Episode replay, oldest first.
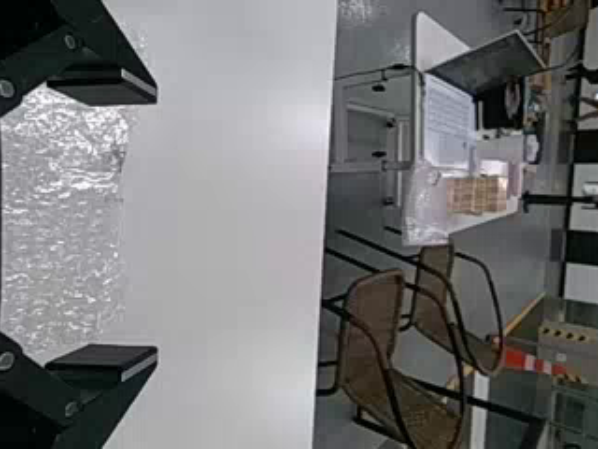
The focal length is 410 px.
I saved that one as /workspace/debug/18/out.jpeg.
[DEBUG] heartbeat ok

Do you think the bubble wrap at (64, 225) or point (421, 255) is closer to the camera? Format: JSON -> {"result": "bubble wrap at (64, 225)"}
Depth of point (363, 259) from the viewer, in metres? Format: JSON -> {"result_m": 2.24}
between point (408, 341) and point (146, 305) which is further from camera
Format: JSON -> {"result": "point (408, 341)"}
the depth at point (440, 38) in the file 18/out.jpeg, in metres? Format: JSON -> {"result_m": 1.08}
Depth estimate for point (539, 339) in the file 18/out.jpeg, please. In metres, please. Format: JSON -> {"result_m": 6.66}
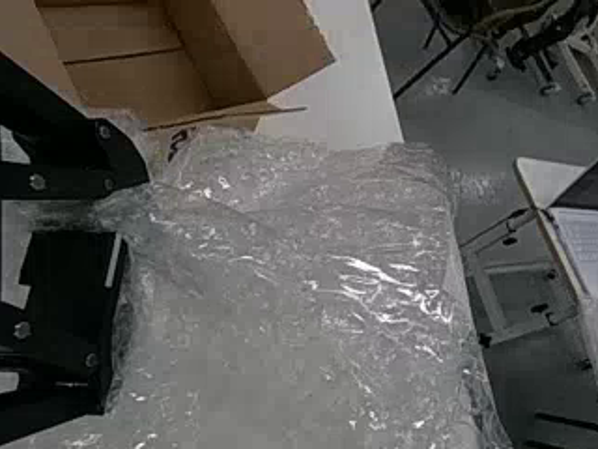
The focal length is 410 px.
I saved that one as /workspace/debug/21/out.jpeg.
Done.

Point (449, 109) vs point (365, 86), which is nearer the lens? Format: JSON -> {"result": "point (365, 86)"}
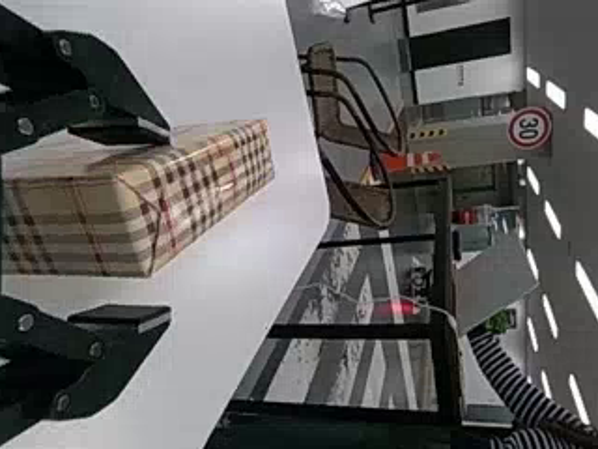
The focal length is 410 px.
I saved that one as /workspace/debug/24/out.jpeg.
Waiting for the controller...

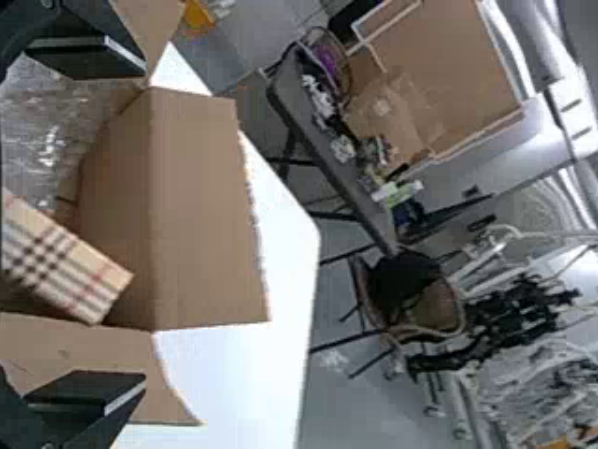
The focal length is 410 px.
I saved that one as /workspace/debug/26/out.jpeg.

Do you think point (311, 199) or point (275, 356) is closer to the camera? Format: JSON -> {"result": "point (275, 356)"}
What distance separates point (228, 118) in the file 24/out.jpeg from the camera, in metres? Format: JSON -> {"result_m": 0.38}
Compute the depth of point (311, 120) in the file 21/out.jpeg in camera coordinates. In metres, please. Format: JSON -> {"result_m": 0.56}
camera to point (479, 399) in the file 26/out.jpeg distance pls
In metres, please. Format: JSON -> {"result_m": 3.97}
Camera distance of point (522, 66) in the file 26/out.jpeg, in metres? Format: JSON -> {"result_m": 3.72}
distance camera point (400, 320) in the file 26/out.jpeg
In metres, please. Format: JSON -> {"result_m": 2.09}
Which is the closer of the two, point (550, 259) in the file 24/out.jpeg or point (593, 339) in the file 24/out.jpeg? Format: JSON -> {"result": "point (593, 339) in the file 24/out.jpeg"}
